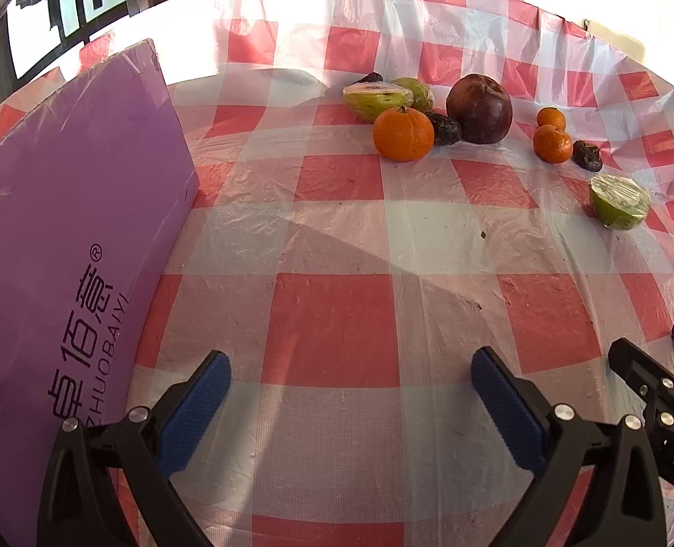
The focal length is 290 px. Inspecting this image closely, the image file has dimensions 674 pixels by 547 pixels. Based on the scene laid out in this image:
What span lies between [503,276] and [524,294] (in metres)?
0.015

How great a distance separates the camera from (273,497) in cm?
8.3

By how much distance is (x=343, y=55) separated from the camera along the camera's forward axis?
25.4 centimetres

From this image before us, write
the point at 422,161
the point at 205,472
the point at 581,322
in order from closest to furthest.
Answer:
the point at 205,472
the point at 581,322
the point at 422,161

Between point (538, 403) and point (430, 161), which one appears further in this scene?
point (430, 161)

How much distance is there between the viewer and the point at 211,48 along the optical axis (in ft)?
0.747

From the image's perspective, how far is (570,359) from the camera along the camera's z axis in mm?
104

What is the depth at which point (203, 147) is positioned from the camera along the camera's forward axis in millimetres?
237

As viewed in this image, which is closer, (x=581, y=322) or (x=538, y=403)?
(x=538, y=403)

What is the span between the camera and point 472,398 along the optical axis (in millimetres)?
102

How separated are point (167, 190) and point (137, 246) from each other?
0.044 m

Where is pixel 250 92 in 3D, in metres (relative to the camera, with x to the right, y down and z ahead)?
(-0.098, -0.200, 0.268)

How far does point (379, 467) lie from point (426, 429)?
24 mm

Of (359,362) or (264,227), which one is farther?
(264,227)

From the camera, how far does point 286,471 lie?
90mm

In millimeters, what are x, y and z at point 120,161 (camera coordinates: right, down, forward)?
(-98, -50, 97)

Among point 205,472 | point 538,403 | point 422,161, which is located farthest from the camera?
point 422,161

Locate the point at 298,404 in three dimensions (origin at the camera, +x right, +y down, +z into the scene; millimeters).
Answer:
(-16, 52, 106)

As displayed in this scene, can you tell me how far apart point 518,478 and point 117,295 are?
0.186 meters

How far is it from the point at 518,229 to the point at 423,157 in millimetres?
91

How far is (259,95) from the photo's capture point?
0.270 meters

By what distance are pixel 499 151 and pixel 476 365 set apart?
0.204 meters

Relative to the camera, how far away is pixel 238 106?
269 millimetres
